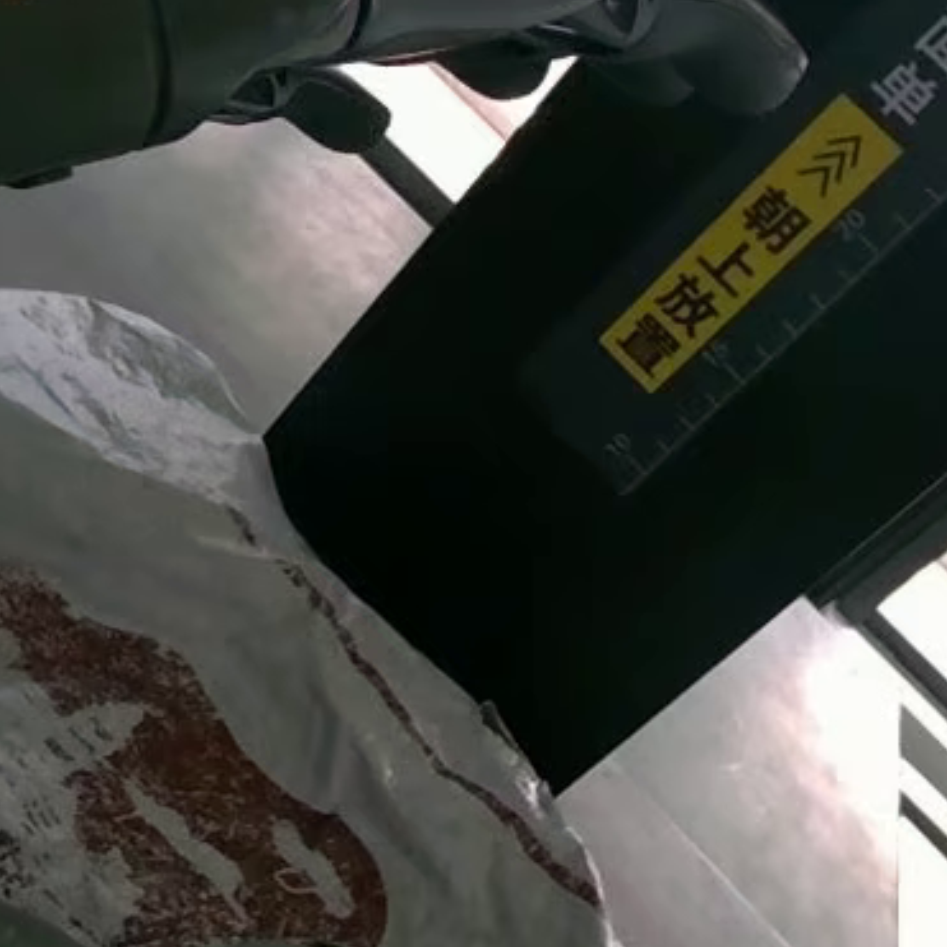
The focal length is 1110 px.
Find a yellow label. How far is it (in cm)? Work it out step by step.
Pixel: (838, 154)
Edges: (625, 370), (874, 121)
Apparent span = √((874 - 625)² + (370 - 121)²) = 352 px
Real span ≈ 8.2 cm
Depth = focal length · real span / apparent span = 1110 · 8.2 / 352 = 25.9 cm
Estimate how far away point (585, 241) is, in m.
0.28
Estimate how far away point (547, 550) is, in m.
0.29
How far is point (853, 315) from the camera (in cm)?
25.5
